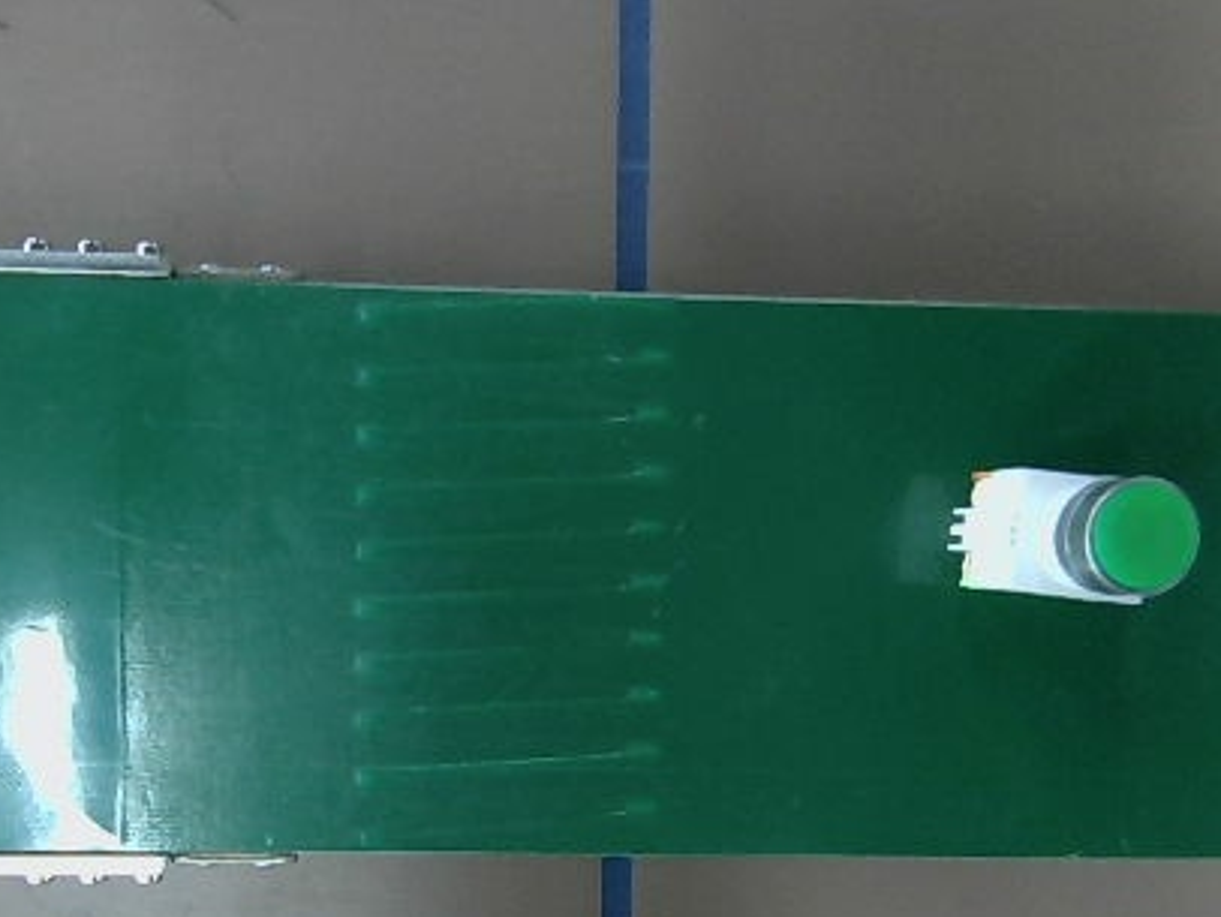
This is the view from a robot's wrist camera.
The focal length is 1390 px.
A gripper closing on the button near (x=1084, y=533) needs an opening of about 3.1 centimetres.
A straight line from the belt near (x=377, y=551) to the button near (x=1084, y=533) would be 17.4 centimetres long.
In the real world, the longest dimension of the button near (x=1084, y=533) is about 6.3 centimetres.
